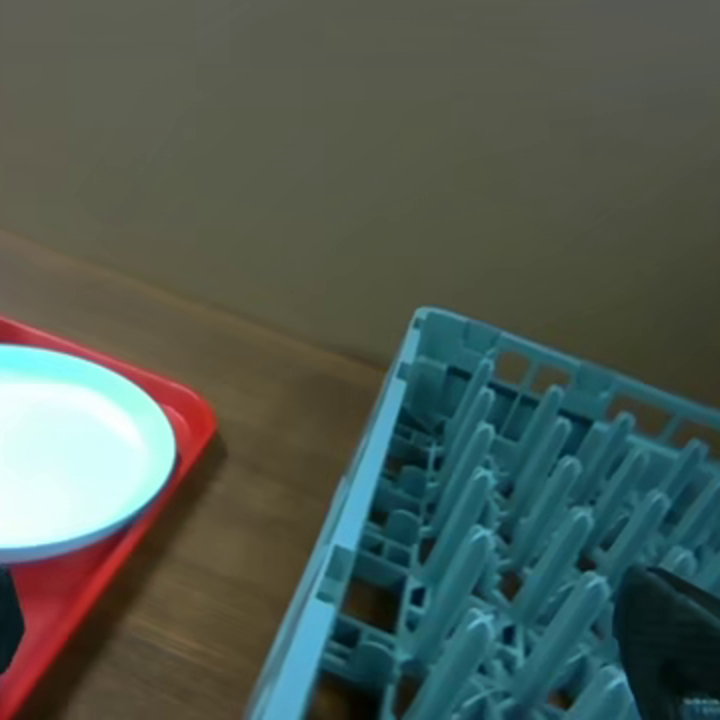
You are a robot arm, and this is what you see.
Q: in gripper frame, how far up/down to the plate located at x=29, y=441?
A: Go 0.135 m down.
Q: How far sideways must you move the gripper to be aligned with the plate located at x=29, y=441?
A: I'd say 0.175 m to the left.
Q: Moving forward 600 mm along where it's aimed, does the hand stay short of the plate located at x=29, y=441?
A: nope
